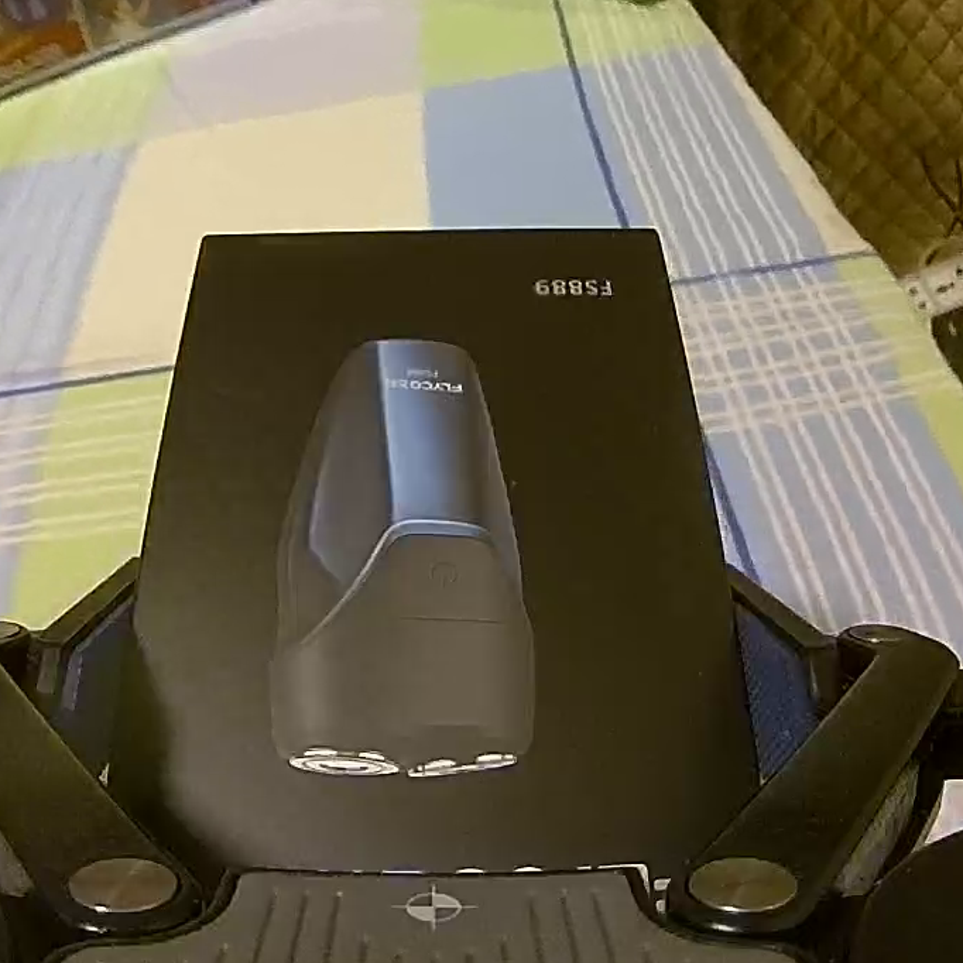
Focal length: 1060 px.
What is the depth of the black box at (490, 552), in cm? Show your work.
Real size: about 6.9 cm
Edge pixels: (143, 550), (720, 554)
Size in the image = sqrt((720 - 143)^2 + (554 - 550)^2) = 577 px
Depth = focal length * real size / size in the image = 1060 * 6.9 / 577 = 12.7 cm
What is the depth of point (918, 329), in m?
0.345
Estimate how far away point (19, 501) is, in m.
0.346
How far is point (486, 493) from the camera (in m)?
0.126
